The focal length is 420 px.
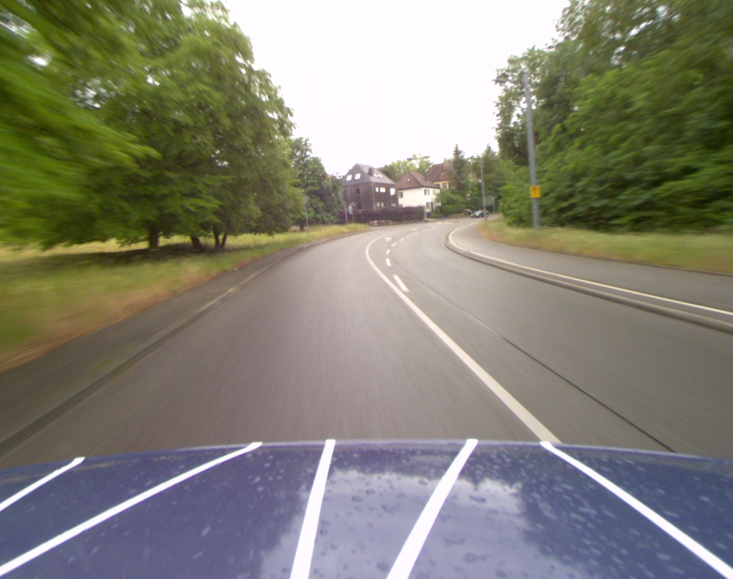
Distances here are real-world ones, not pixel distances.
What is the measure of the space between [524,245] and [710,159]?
24.2 ft

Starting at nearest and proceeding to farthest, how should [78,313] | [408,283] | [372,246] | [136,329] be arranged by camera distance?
[78,313], [136,329], [408,283], [372,246]

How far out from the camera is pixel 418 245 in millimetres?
28041

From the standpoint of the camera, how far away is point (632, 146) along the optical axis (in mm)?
18693

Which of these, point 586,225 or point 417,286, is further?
point 586,225

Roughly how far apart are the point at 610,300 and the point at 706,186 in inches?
405

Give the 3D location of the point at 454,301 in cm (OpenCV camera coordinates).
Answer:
(181, 20, 916)

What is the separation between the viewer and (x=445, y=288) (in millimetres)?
11050

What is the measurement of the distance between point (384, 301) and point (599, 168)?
15434 millimetres

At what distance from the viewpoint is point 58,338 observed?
18.2 feet

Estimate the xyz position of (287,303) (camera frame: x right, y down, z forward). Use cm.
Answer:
(-175, 29, 911)

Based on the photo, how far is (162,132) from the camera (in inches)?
516

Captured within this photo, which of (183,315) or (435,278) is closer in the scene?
(183,315)

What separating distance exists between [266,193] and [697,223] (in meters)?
17.3

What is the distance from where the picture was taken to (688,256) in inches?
450

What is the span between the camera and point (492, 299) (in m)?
9.29

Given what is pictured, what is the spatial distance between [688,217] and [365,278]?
12.7 metres

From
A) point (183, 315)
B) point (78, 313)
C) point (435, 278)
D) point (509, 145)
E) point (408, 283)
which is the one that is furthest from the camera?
point (509, 145)

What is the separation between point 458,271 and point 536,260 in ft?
10.8

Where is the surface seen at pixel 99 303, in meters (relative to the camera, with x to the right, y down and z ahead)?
(-4.52, 0.24, 6.82)

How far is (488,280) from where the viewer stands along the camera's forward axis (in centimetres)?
1254

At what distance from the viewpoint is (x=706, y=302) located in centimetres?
796

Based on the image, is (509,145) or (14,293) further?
(509,145)
